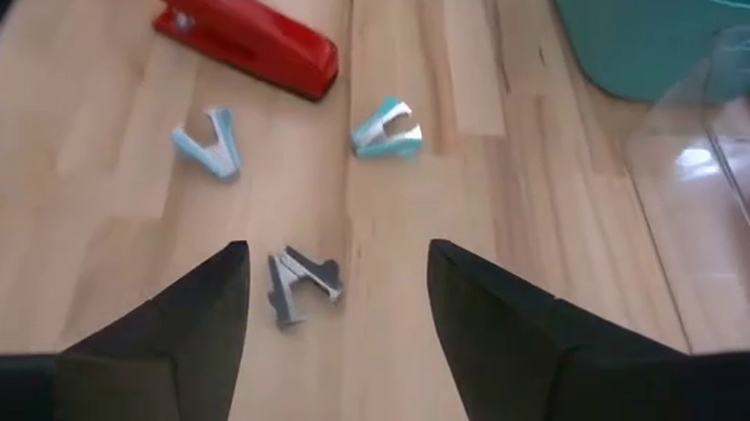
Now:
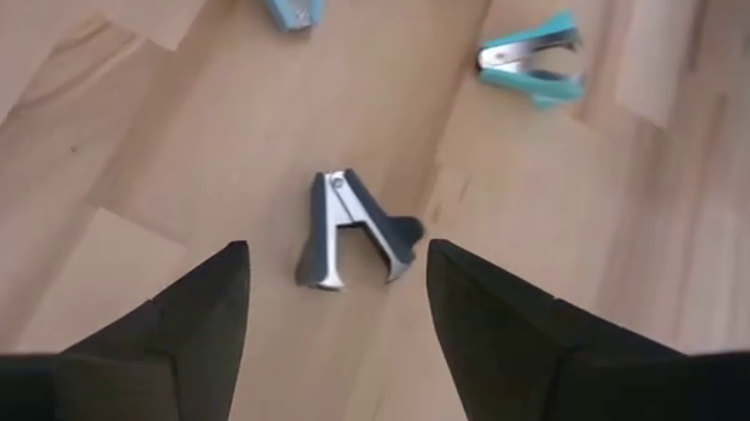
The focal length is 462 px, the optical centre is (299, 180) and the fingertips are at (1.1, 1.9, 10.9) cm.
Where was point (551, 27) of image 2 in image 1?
[387, 108]
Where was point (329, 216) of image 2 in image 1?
[282, 281]
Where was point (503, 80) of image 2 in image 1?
[373, 151]
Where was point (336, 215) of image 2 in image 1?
[287, 278]
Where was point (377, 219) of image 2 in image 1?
[313, 270]
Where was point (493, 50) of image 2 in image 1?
[360, 135]
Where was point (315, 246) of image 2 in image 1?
[278, 300]
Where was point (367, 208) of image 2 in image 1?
[305, 265]
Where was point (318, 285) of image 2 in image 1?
[287, 324]
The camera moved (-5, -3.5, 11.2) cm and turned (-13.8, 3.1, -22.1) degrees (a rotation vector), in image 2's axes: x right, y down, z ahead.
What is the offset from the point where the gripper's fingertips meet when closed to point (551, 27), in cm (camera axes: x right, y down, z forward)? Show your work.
Same point in image 1: (387, 108)
Lens distortion: small
Without the rotation = (387, 108) rotated by (13.8, -3.1, 22.1) degrees = (410, 28)
Shift in x = 410 − 551 = -141 px
Pixels from centre = 410 − 299 = 111 px
Depth = (focal length × move right − pixels from centre × move ahead) ÷ shift = (462 × (-5) − 111 × 11.2) ÷ (-141) = (-2310 − 1243.2) ÷ (-141) = -3553.2 ÷ (-141) = 25.2 cm
Right of the camera ≈ 13.9 cm
Down from the camera ≈ -8.4 cm
Offset = (right, down, depth) − fingertips = (13.9, -8.4, 25.2) − (1.1, 1.9, 10.9) = (12.8, -10.3, 14.3) cm
If I closed now, would that point be between the fingertips? no
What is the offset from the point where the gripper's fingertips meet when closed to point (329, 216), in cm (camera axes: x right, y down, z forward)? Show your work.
Same point in image 1: (282, 281)
Lens distortion: small
Without the rotation = (282, 281) rotated by (13.8, -3.1, 22.1) degrees = (243, 153)
Shift in x = 243 − 329 = -86 px
Pixels from centre = 243 − 299 = -56 px
Depth = (focal length × move right − pixels from centre × move ahead) ÷ shift = (462 × (-5) − (-56) × 11.2) ÷ (-86) = (-2310 − (-627.2)) ÷ (-86) = -1682.8 ÷ (-86) = 19.6 cm
Right of the camera = (x − centre x) × depth ÷ focal length = (329 − 299) × 19.6 ÷ 462 = 1.3 cm
Down from the camera = (y − centre y) × depth ÷ focal length = (216 − 180) × 19.6 ÷ 462 = 1.5 cm
Offset = (right, down, depth) − fingertips = (1.3, 1.5, 19.6) − (1.1, 1.9, 10.9) = (0.2, -0.4, 8.7) cm
If I closed now, would that point be between the fingertips? no
